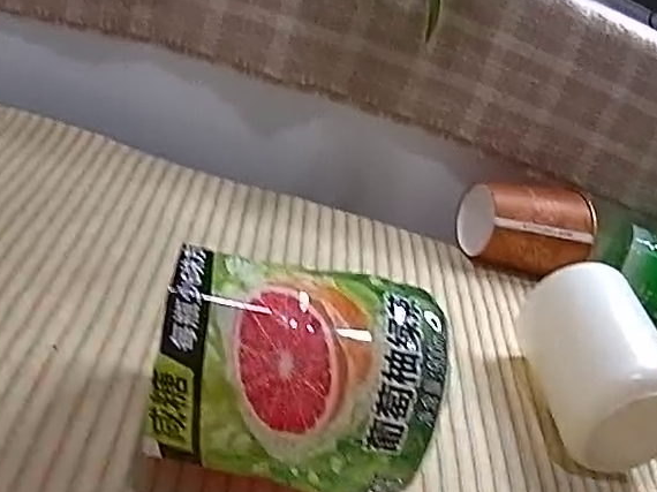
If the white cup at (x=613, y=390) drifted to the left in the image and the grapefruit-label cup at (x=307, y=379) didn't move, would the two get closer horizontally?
yes
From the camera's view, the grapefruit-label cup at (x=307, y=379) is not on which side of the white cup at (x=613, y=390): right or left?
right
